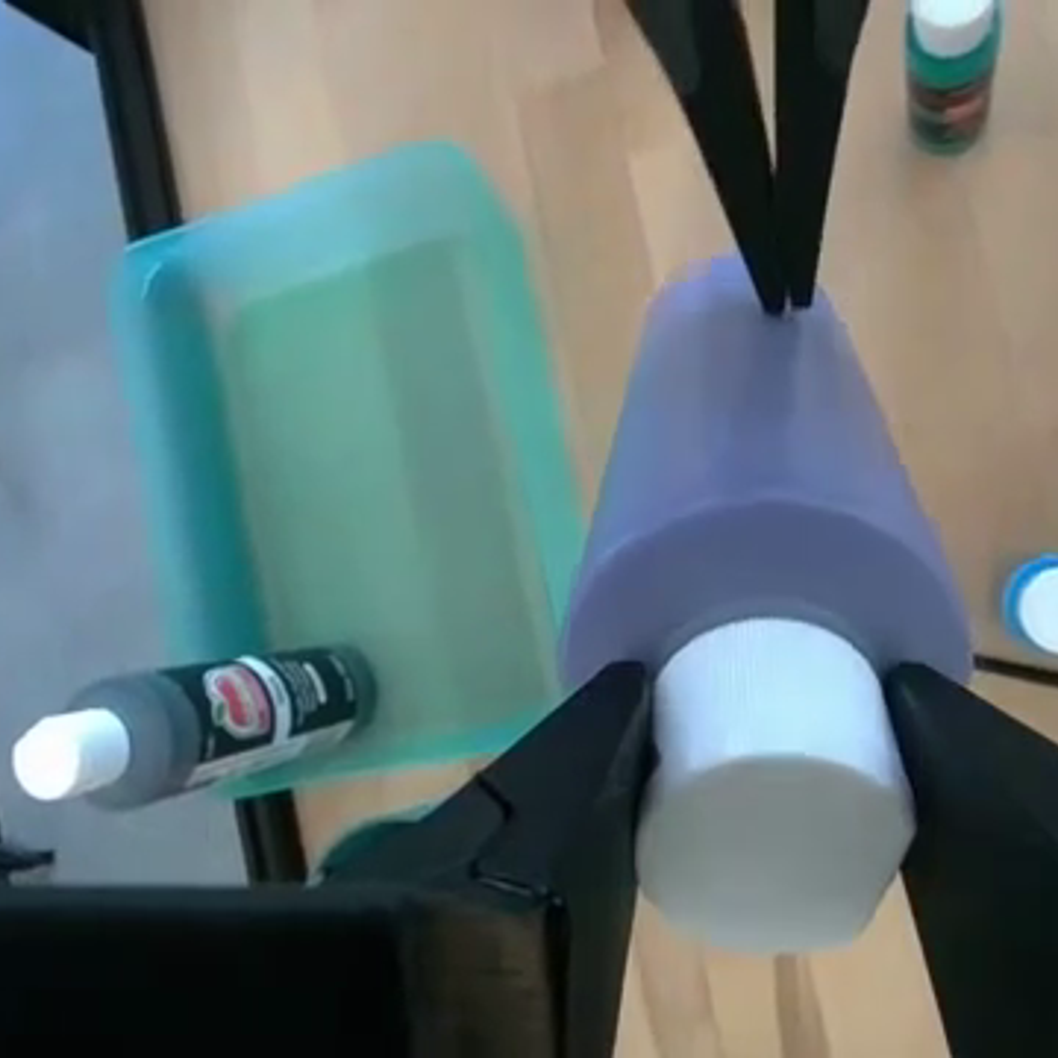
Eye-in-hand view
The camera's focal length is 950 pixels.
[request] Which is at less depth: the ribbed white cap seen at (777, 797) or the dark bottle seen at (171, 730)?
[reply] the ribbed white cap
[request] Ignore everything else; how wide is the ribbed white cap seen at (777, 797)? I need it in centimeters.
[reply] 2.3cm
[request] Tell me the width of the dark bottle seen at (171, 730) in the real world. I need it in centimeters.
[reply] 4.3cm
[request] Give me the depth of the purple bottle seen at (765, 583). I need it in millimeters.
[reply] 104mm
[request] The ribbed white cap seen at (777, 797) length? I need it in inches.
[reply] 1.3in
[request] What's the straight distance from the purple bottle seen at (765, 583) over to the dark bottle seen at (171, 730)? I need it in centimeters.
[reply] 31.1cm
